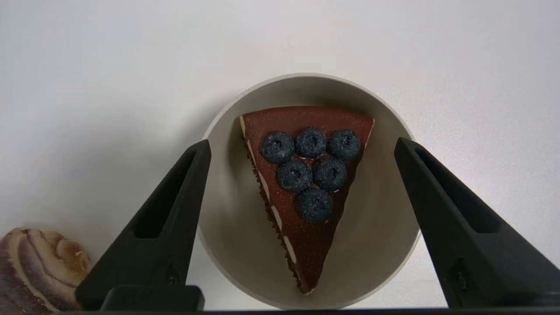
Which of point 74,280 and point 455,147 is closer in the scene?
point 74,280

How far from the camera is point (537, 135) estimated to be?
0.211m

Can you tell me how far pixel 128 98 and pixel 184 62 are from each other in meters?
0.053

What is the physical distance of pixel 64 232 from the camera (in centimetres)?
21.1

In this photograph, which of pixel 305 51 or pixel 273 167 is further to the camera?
pixel 305 51

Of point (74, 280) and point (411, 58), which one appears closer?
point (74, 280)

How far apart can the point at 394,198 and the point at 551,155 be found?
0.149 meters

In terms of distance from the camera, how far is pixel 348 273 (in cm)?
15.4

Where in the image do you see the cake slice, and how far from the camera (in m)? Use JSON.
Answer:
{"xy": [302, 192], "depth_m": 0.151}

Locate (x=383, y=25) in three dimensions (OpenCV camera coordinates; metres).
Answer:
(0.086, -0.105, 0.226)

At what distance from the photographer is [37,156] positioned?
219mm

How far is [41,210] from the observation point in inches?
8.40

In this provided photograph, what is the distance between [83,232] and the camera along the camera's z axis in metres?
0.210

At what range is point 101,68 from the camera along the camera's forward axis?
22.8 centimetres

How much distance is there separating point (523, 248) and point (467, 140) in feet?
0.550

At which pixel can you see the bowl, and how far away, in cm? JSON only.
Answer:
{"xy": [376, 245], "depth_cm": 15.8}

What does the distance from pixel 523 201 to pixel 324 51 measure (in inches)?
7.32

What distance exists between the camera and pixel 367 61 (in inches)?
8.72

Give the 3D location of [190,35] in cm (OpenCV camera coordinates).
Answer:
(-7.0, -9.8, 22.9)
